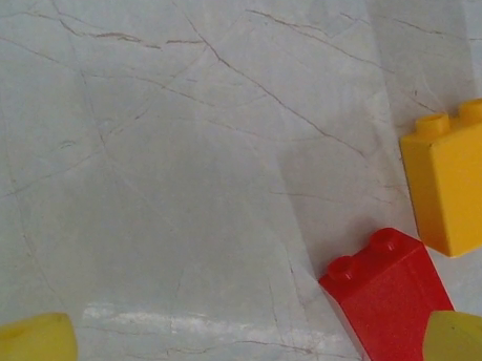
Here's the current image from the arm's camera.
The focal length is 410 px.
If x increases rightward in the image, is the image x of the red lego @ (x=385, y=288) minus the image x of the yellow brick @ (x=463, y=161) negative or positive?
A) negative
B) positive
A
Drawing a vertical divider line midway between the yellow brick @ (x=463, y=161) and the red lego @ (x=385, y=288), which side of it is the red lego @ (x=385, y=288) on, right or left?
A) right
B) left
B
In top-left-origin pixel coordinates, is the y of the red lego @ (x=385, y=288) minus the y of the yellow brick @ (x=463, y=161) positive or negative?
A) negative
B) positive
B
